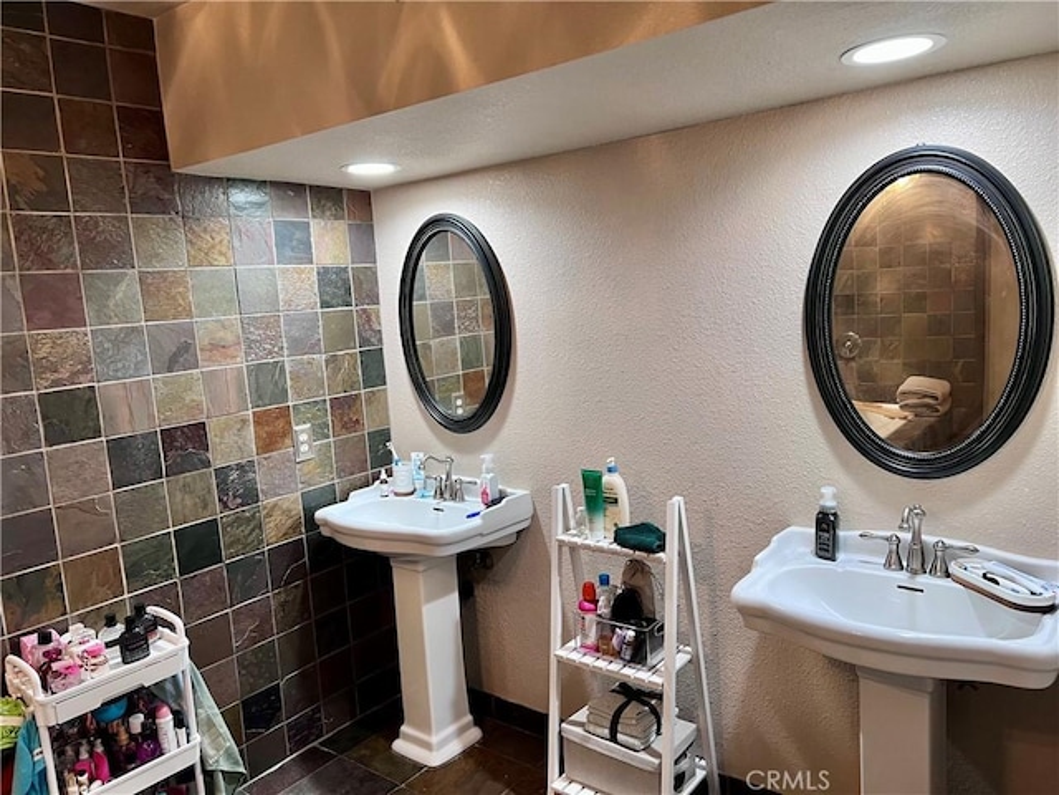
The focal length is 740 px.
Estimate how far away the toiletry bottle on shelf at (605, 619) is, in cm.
209.4
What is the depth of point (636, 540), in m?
1.989
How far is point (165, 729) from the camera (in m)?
1.992
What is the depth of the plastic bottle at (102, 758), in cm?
188.4
